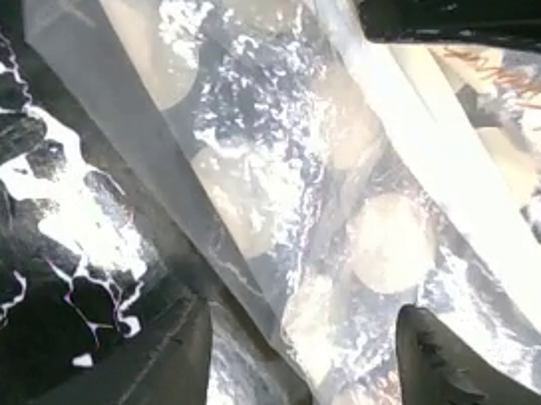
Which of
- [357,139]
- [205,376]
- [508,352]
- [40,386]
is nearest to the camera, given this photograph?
[205,376]

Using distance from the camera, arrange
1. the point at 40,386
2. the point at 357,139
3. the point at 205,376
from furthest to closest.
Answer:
the point at 357,139
the point at 40,386
the point at 205,376

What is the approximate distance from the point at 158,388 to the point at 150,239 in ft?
0.34

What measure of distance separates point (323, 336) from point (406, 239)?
37mm

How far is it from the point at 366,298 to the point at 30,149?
0.10 meters

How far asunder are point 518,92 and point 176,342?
0.15 metres

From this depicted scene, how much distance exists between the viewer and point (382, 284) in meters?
0.22

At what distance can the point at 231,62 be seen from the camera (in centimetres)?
20.6

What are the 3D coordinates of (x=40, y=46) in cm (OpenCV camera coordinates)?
(-5.6, -3.8, 19.3)

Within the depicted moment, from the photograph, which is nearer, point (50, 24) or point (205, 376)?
point (205, 376)

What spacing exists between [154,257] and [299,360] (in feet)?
0.16

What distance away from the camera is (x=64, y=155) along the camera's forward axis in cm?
19.5

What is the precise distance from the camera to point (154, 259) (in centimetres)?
20.3

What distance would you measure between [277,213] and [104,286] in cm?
4.9

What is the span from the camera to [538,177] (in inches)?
9.35

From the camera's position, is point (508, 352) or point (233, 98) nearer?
point (233, 98)

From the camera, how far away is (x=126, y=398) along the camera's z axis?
3.77 inches

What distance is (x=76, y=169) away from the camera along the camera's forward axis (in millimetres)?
196

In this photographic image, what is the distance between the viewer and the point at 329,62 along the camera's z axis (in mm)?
208

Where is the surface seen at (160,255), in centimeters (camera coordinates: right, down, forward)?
(-2.8, 1.4, 20.3)

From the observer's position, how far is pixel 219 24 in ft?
0.67

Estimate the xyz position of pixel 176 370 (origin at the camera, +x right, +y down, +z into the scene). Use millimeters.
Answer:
(-14, 24, 112)
